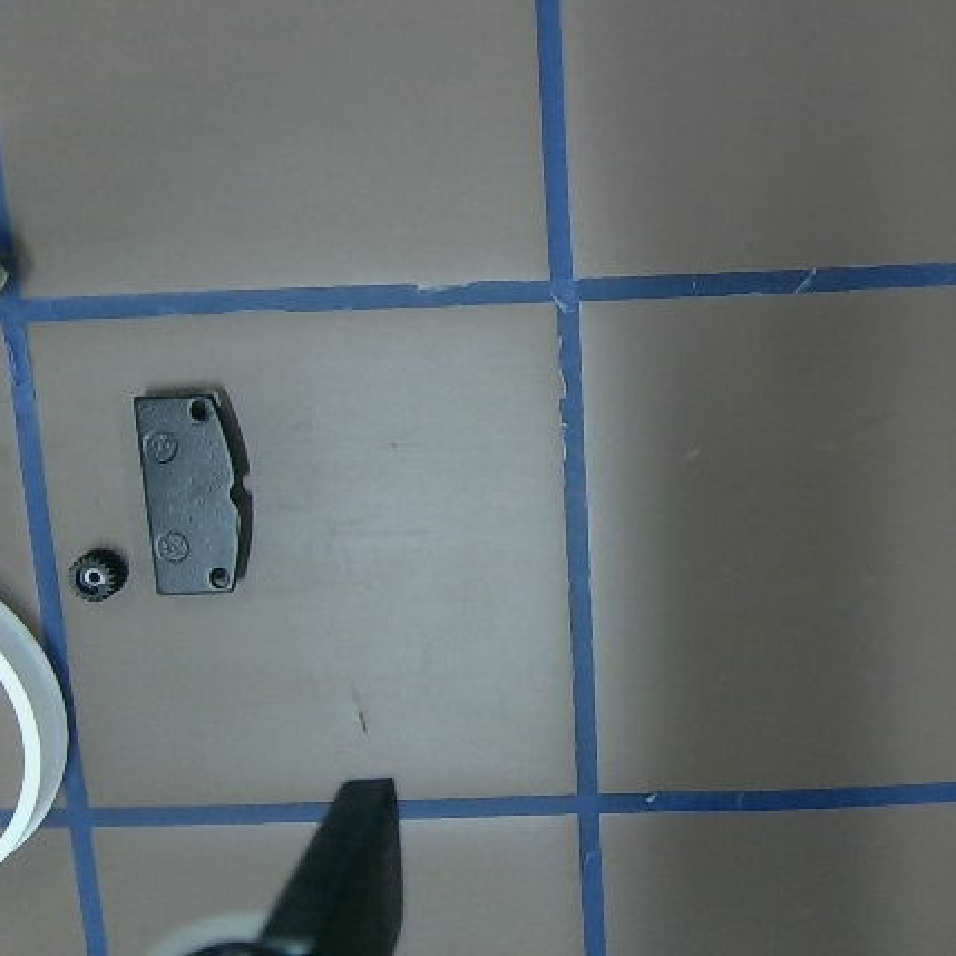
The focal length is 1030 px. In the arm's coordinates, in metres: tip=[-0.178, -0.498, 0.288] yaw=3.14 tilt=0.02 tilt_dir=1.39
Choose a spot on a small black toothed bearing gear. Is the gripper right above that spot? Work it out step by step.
Small black toothed bearing gear: at (101, 571)
Going straight down, the gripper lands at: (660, 468)
Error right in the image: about -0.248 m
Error up in the image: about -0.039 m
Image right, in the arm's axes = (cos(yaw), sin(yaw)) = (cos(3.14), sin(3.14)) = (-1.000, 0.002)
Image up, in the arm's axes = (-sin(yaw), cos(yaw)) = (-0.002, -1.000)
Move = error right * image right + error up * image up = -0.248 * (-1.000, 0.002) + (-0.039) * (-0.002, -1.000) = (0.248, 0.039) m
Target = tip + move = (-0.178, -0.498) + (0.248, 0.039) = (0.070, -0.459) m
Distance to move = sqrt(0.248^2 + 0.039^2) = 0.251 m
Lined up (within 0.02 m)? 0.251 >= 0.02, so no
